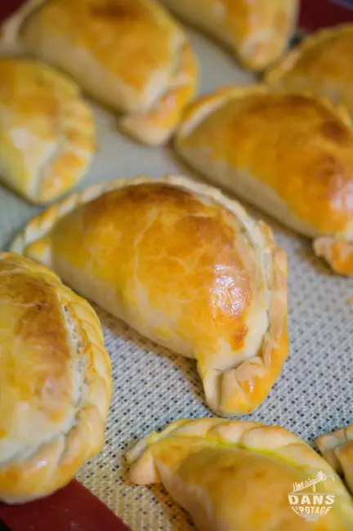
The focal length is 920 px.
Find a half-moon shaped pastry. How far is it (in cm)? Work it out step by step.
Pixel: (176, 277)
Edges: (64, 201), (287, 353)
Size in the image = sqrt((287 - 64)**2 + (353 - 201)**2) = 270 px
Real size ~ 11.0 cm
Distance from the camera = focal length * real size / size in the image = 920 * 11.0 / 270 = 37.5 cm
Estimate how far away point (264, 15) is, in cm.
48.9
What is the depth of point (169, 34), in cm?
47.3
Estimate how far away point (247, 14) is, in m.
0.487
